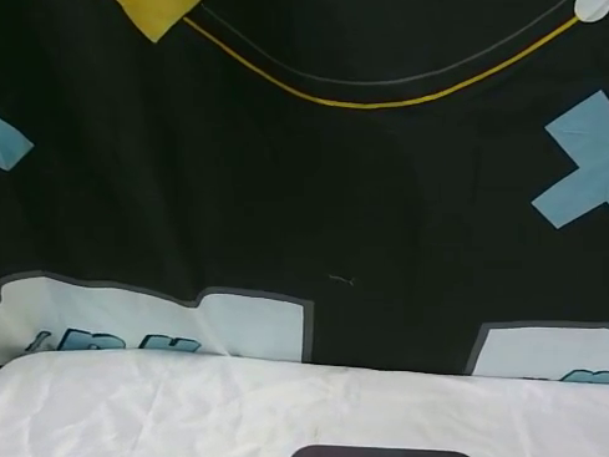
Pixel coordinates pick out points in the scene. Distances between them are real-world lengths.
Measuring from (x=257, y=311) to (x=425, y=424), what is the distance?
23.4cm

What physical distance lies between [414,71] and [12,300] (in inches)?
19.46

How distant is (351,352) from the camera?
687 mm

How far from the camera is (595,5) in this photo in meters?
0.450

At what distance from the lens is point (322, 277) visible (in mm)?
626

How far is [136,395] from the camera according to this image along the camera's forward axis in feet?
2.156

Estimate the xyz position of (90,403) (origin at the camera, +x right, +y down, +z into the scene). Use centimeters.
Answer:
(-22.1, 20.5, 64.4)

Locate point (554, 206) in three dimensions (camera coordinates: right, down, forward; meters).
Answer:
(0.235, -0.024, 0.553)

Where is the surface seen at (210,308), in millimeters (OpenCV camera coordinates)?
(-101, 99, 676)

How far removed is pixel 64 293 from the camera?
2.238ft

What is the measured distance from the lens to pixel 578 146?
51.7 cm

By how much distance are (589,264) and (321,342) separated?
0.309 meters

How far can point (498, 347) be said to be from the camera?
668mm

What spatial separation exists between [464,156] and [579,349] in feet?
1.101

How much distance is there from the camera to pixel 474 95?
0.486 metres

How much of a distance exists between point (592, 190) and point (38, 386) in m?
0.604

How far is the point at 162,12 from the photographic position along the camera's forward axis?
1.636 feet
